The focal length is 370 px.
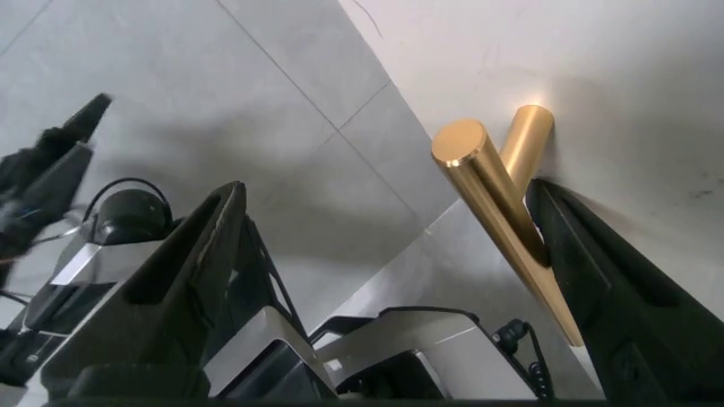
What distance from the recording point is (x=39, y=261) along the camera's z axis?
23.61 inches
